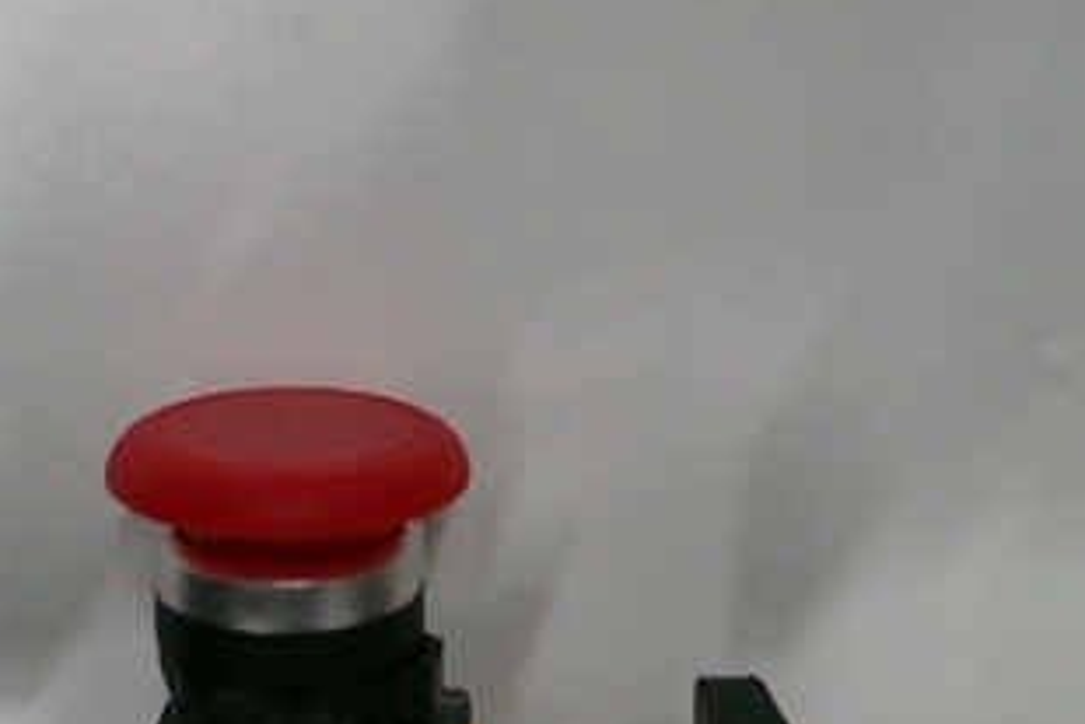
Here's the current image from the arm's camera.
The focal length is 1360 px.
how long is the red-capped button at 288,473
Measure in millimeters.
about 38 mm
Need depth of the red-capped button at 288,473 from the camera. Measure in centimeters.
about 13.8 cm
